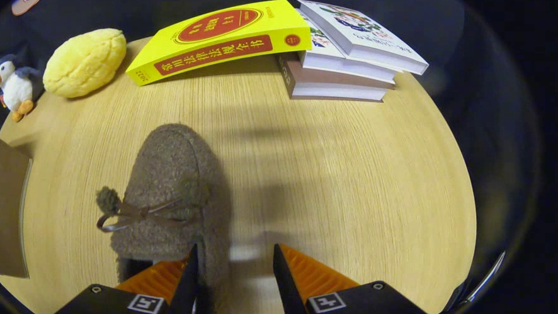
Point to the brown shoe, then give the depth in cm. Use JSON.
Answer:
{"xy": [169, 195], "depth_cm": 12.9}

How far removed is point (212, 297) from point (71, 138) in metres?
0.326

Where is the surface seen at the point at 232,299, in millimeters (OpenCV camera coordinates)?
(-36, 152, 145)

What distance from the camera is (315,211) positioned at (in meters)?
0.191

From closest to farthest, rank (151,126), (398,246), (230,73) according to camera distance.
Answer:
(398,246), (151,126), (230,73)

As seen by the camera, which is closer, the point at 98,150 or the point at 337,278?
the point at 337,278

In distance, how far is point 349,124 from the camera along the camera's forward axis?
24.7 cm

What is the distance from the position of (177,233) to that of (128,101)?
24.8cm

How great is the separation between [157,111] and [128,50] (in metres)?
0.269

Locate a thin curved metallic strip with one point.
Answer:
[485, 280]

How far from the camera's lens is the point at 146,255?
4.08 inches

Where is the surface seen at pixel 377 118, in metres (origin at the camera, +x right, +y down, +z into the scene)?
(0.139, -0.061, 0.260)

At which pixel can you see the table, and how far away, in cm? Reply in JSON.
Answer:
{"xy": [333, 182], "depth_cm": 20.7}

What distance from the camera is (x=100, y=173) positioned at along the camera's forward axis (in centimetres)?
18.4

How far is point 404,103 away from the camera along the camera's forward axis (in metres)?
0.292

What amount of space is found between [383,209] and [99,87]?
19.07 inches

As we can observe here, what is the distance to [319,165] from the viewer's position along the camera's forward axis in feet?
0.705

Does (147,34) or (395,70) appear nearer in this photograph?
(395,70)

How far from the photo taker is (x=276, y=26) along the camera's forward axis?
199 mm

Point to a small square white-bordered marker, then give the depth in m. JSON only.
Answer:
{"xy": [327, 302], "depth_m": 0.066}

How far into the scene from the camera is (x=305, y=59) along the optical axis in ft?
0.765
